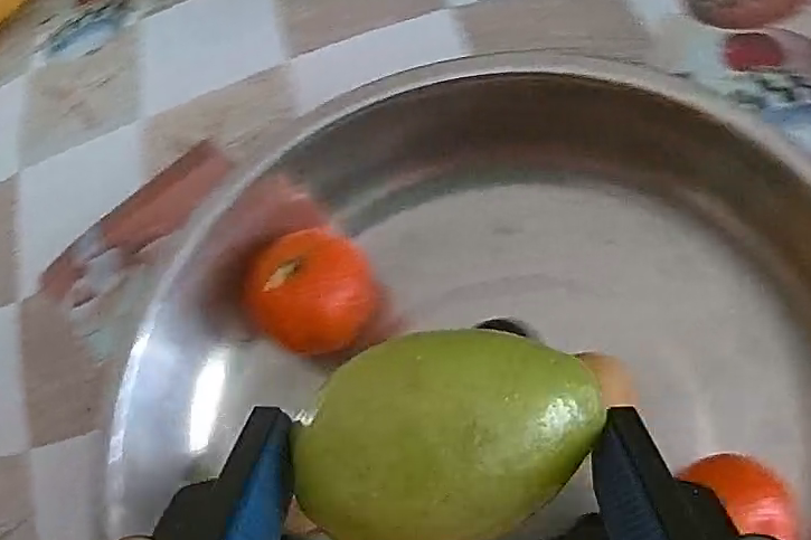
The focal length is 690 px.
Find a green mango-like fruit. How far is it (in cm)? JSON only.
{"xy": [431, 439], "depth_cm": 10.2}
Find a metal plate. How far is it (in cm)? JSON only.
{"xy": [593, 202], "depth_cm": 21.2}
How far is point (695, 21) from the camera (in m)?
0.239
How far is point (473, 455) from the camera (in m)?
0.102
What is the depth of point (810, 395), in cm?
17.3
